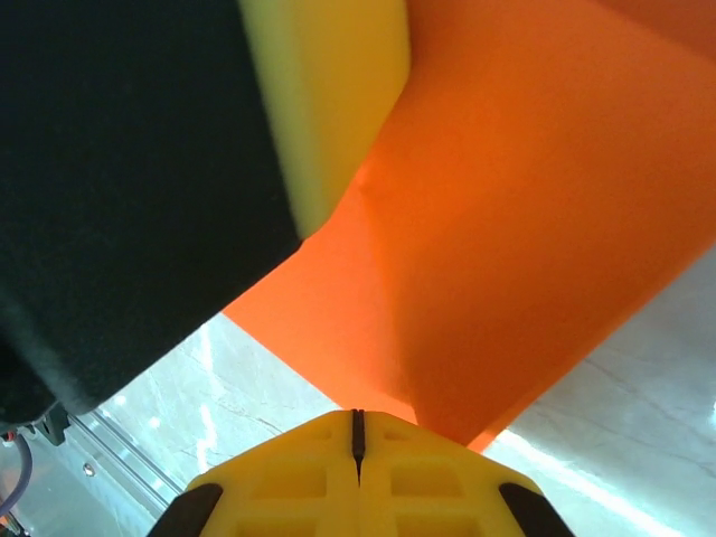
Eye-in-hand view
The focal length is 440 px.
In this wrist-cam shot, is the sheet at pixel column 537, row 224 on the left or the right side of the fingers?

Right.

What's the image-vertical offset of the sheet at pixel column 537, row 224 from the gripper's line in the wrist camera?

Up: 4.7 cm.

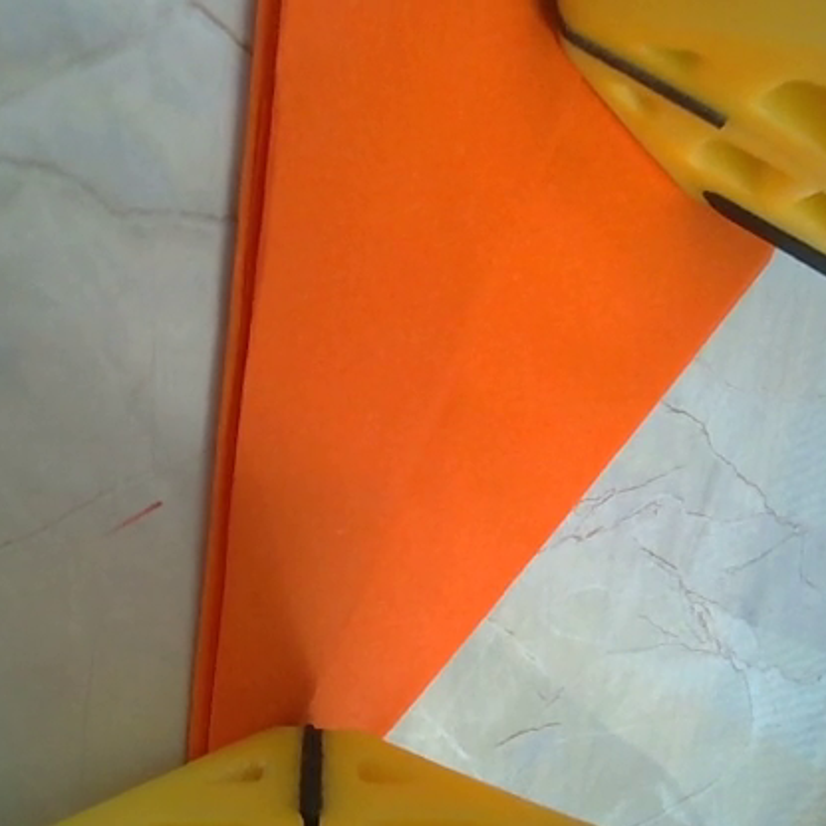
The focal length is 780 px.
In this wrist-cam shot, is the orange paper at pixel column 445, row 338 on the left or the right side of the fingers?

Right.

What's the image-vertical offset of the orange paper at pixel column 445, row 338 from the gripper's line in the wrist camera?

Up: 4.8 cm.

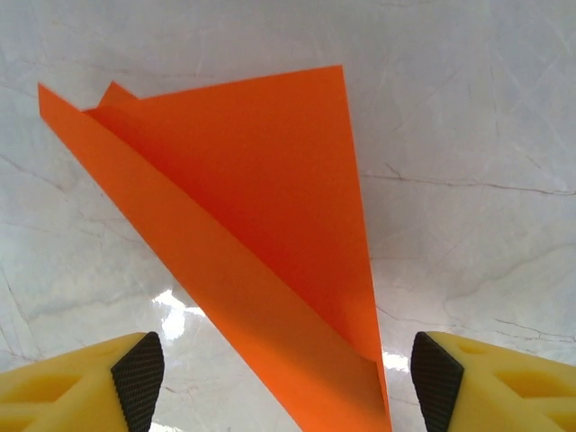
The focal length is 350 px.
What's the image-vertical offset of the orange paper at pixel column 261, row 217 from the gripper's line in the wrist camera?

Up: 2.0 cm.

